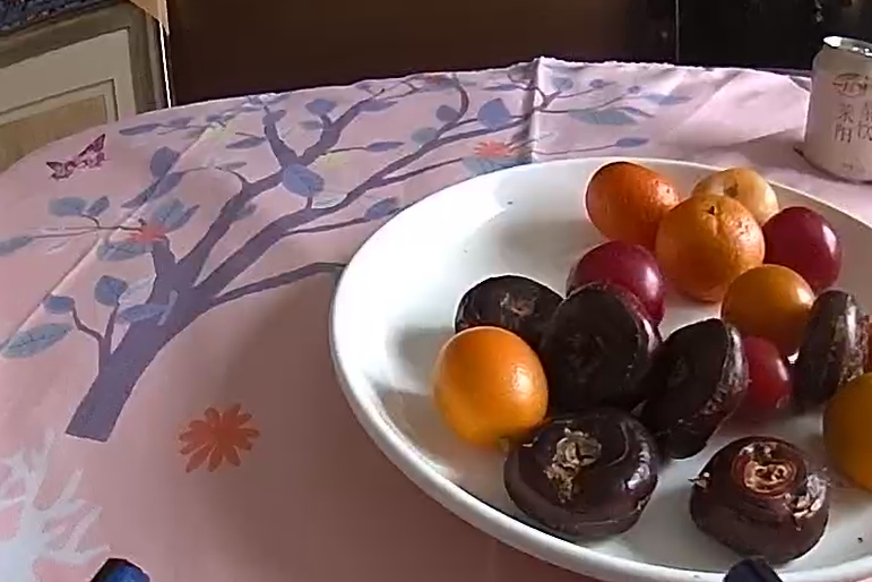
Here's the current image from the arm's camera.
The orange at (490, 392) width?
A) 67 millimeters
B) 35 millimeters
B
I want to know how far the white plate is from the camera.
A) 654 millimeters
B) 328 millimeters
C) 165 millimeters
B
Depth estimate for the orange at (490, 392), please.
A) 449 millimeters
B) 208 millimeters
B
